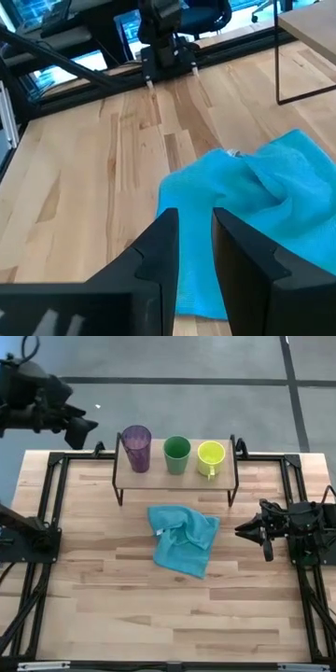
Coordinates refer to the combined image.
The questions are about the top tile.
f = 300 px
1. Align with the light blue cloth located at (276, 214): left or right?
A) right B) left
A
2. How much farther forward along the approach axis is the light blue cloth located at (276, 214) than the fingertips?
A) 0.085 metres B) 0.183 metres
B
